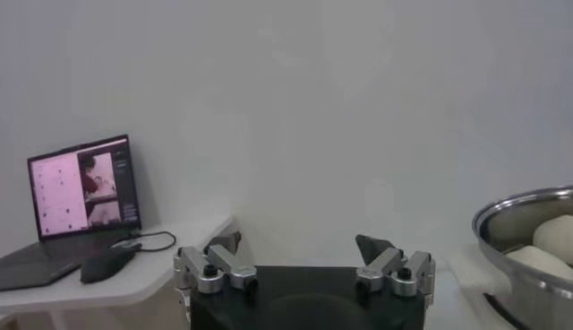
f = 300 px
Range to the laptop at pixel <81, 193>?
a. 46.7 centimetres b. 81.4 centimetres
b. 81.4 centimetres

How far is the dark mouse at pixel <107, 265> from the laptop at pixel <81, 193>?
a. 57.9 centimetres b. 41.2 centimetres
b. 41.2 centimetres

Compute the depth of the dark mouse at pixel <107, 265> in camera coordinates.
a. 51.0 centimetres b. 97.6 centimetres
a. 51.0 centimetres

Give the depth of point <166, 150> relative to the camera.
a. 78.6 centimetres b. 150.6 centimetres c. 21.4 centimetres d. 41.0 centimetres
a. 78.6 centimetres

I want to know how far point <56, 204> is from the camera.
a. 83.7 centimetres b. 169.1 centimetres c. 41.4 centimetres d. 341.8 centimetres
a. 83.7 centimetres

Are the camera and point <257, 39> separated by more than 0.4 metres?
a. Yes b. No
a. Yes

